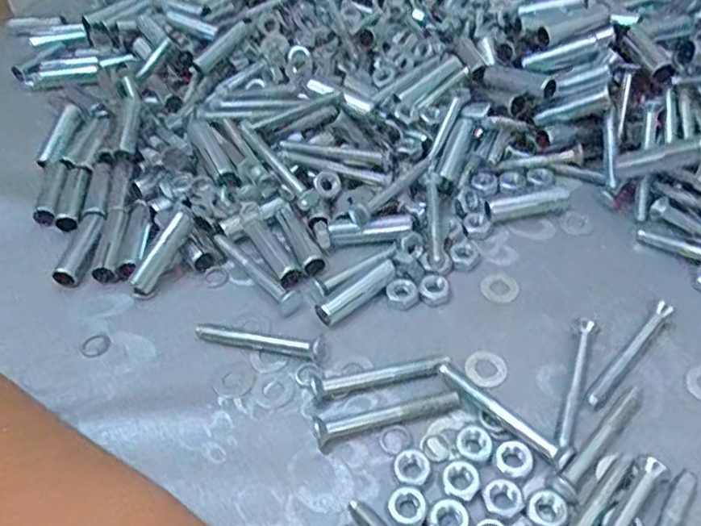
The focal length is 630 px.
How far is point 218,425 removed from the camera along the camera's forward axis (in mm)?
238

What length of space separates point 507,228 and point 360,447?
5.16 inches

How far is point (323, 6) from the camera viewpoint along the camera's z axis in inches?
15.24

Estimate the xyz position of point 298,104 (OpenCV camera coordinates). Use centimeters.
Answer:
(-2.7, -8.1, 32.5)

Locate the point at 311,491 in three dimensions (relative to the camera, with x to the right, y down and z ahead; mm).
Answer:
(-13, 80, 220)

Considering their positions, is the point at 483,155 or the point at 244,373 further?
the point at 483,155

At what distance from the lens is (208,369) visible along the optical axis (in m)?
0.257

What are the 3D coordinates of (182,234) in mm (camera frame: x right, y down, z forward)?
(-77, -13, 290)

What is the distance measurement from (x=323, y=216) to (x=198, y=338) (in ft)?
0.270

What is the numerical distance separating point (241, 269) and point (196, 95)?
121 mm

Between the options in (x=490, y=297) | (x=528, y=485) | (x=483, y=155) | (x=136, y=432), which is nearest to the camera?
(x=528, y=485)

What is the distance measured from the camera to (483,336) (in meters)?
0.261

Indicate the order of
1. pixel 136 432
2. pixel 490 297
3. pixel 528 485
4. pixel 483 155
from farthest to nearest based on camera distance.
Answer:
pixel 483 155 → pixel 490 297 → pixel 136 432 → pixel 528 485

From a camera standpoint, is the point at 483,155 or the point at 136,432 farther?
the point at 483,155

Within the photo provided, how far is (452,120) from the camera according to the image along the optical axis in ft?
1.074

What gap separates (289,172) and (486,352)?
13.3 cm

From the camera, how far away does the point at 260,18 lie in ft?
1.274

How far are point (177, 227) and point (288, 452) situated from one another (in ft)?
0.387

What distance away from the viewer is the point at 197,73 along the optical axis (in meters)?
0.365

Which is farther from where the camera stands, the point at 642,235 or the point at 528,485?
the point at 642,235

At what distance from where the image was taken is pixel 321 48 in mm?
368

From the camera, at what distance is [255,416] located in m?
0.241

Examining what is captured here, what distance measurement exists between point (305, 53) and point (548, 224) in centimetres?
17.1
